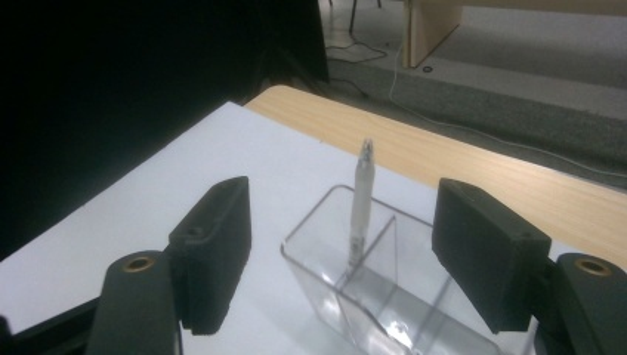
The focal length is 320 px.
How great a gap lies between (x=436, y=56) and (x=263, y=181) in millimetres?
1649

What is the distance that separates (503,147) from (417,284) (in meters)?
1.197

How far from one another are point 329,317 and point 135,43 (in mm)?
911

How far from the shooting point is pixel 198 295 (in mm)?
69

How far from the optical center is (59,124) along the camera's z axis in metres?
0.756

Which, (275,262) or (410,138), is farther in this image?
(410,138)

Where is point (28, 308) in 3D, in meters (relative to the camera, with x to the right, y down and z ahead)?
(-0.280, 0.128, 0.315)

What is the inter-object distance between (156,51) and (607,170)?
147.8cm

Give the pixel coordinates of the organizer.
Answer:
(414,317)

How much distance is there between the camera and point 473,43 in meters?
1.729

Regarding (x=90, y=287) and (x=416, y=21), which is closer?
(x=90, y=287)

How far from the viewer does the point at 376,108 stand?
4.980 ft

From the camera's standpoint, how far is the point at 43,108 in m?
0.723

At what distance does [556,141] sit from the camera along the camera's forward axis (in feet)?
3.898

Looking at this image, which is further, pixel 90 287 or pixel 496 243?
pixel 90 287

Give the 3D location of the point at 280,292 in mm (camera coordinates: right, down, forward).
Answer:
(-28, 99, 279)

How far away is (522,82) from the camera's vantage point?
144.5cm

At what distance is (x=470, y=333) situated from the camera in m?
0.228
